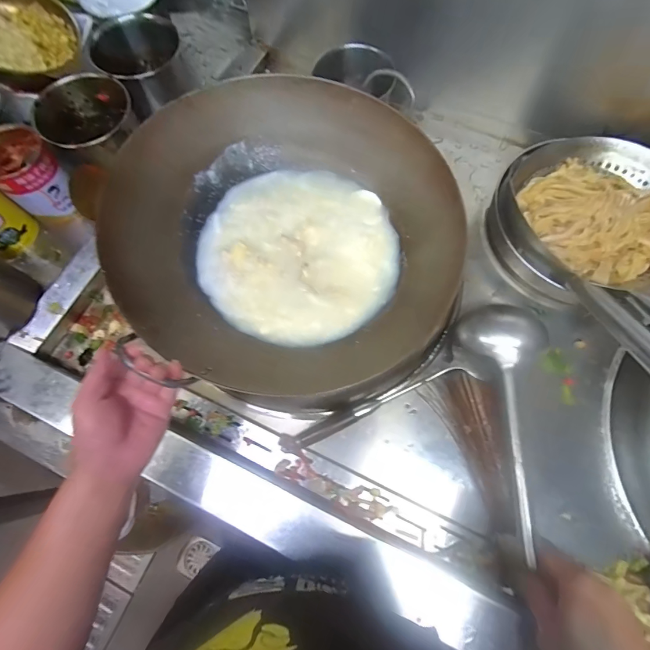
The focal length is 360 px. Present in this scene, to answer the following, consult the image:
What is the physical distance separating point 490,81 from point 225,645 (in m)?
1.01

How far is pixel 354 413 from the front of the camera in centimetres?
53.0

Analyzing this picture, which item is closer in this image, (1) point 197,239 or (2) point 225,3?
(1) point 197,239

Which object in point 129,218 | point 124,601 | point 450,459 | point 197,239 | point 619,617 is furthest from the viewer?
point 124,601

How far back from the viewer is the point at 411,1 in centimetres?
73.4

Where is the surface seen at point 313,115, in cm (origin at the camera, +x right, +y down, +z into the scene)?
(-1.8, -33.9, 57.5)

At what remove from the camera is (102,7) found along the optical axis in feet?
2.06

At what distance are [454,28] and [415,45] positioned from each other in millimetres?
81

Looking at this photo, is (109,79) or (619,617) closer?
(619,617)

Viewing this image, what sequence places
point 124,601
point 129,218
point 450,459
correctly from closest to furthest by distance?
point 129,218
point 450,459
point 124,601

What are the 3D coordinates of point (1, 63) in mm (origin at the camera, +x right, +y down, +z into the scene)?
(-542, -438, 597)

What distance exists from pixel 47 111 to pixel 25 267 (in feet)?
0.83

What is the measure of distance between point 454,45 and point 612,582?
3.258 feet

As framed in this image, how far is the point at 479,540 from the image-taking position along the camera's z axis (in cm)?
51.1

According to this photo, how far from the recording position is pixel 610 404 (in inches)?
21.93

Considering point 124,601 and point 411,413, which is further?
point 124,601

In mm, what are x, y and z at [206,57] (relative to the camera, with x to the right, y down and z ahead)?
(-243, -549, 730)

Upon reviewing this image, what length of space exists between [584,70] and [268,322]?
2.554 ft

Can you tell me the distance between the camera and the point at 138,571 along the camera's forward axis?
112.6 cm

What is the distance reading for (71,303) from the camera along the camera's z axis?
602 mm

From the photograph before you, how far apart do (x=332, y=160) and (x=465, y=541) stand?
0.63m

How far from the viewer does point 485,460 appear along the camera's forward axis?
19.77 inches

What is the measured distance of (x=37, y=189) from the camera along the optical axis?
54.5 cm
